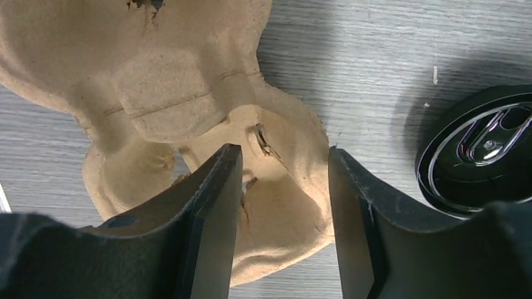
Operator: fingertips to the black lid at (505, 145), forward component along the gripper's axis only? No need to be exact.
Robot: 3 cm
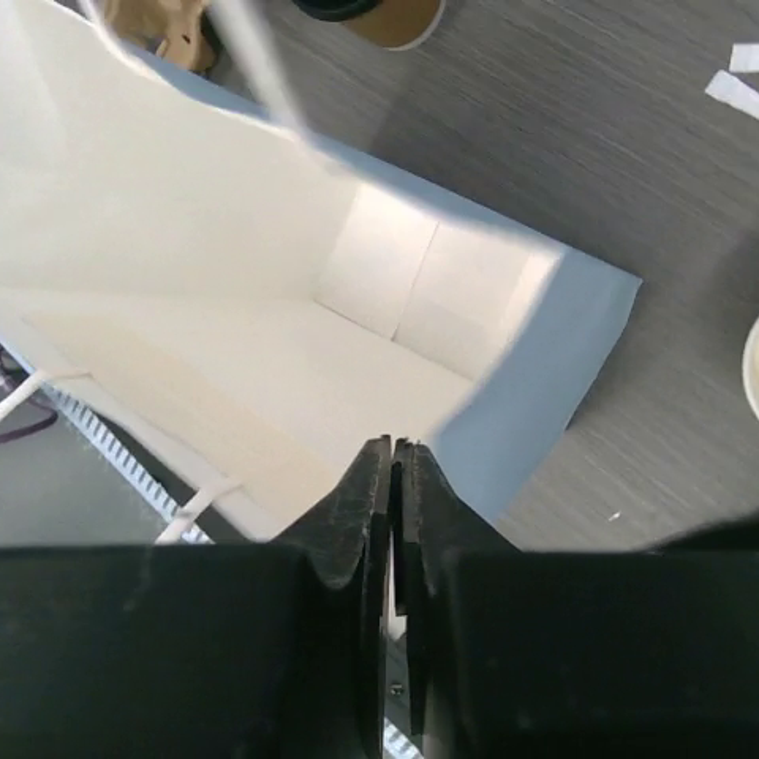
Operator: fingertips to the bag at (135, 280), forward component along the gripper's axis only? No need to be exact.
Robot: 14 cm
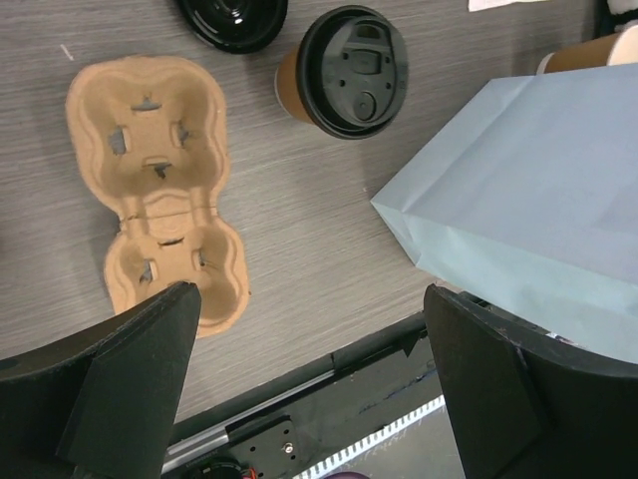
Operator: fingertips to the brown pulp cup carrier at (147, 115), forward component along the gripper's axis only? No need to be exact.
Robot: 19 cm
